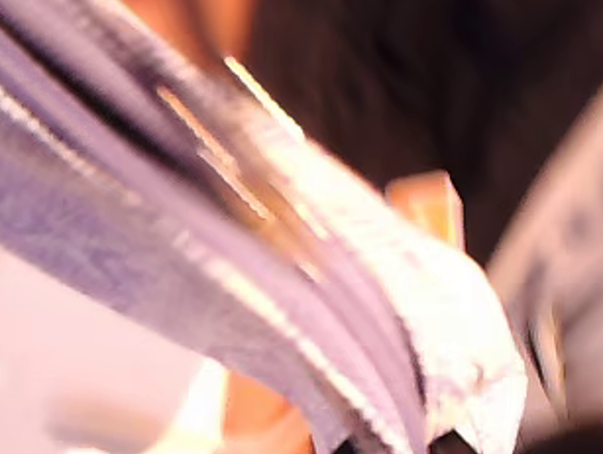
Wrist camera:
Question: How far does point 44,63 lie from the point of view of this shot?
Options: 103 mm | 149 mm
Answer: 103 mm

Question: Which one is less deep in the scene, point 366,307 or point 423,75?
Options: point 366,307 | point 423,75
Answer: point 366,307

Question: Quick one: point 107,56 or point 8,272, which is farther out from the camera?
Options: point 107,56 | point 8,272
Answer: point 8,272

